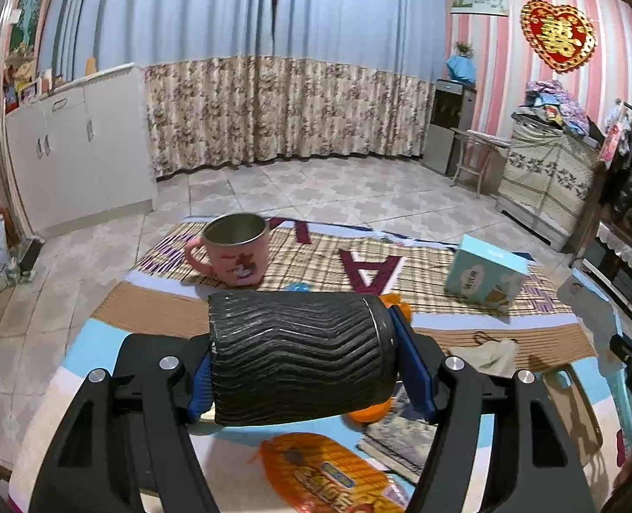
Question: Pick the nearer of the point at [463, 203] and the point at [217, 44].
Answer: the point at [217, 44]

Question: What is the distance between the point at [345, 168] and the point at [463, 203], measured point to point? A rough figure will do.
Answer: 1.1 metres

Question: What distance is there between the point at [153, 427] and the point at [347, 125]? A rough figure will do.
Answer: 2.6 metres

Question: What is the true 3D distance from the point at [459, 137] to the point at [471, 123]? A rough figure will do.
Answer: 0.3 metres

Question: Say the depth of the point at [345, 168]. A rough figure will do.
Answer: 2.3 metres

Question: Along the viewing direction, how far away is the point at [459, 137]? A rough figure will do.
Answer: 2.2 metres

